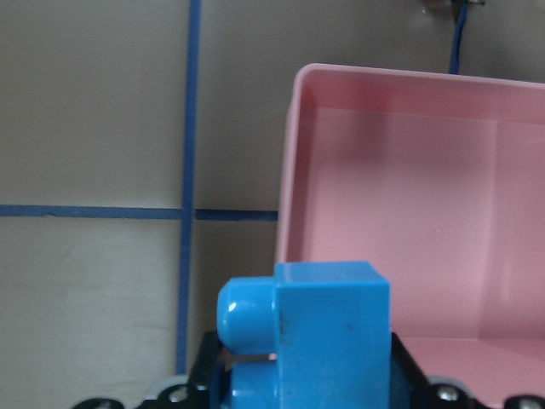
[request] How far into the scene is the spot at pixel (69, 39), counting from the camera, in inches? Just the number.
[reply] 13.6
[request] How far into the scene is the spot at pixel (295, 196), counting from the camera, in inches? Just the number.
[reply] 14.6
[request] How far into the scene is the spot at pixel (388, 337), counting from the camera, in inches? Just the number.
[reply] 5.1
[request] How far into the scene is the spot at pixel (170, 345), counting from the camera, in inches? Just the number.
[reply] 14.8
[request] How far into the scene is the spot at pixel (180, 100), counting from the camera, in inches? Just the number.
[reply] 14.1
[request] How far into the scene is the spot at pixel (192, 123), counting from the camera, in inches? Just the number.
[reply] 14.2
